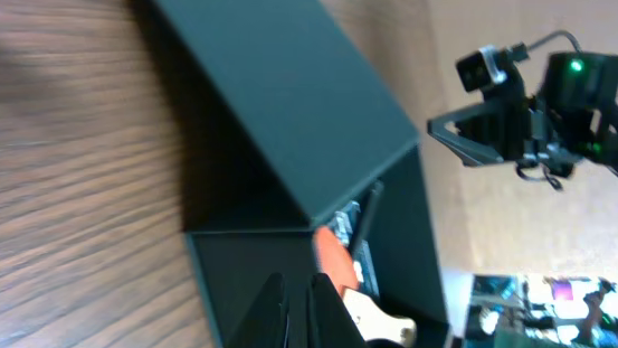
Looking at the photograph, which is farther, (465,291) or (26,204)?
(465,291)

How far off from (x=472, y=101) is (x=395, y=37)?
383 mm

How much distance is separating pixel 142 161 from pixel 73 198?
0.04 metres

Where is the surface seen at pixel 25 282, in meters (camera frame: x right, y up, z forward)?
(-0.105, -0.040, 0.132)

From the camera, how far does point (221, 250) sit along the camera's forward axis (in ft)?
0.61

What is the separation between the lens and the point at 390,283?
36.5 cm

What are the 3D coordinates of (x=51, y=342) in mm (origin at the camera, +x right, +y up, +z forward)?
(-98, -65, 137)

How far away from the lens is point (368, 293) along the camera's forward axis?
14.10 inches

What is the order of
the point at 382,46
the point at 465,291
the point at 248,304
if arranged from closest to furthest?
the point at 248,304
the point at 382,46
the point at 465,291

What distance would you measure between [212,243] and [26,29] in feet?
0.40

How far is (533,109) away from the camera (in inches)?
14.44

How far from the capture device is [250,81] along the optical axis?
17.8 cm

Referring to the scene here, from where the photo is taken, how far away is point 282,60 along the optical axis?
214 mm

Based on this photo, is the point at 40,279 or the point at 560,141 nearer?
the point at 40,279

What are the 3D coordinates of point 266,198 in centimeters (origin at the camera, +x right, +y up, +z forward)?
(-2.7, -1.5, 22.9)

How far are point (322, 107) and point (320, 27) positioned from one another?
114mm

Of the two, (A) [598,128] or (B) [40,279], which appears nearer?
(B) [40,279]

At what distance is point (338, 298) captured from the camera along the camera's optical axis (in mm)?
79

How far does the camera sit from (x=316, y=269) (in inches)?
6.27

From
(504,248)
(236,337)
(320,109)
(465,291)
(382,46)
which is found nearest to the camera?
(236,337)

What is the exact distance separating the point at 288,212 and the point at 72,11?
0.440 ft

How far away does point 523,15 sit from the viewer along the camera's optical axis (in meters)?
0.78

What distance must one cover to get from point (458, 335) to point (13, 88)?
0.80 m
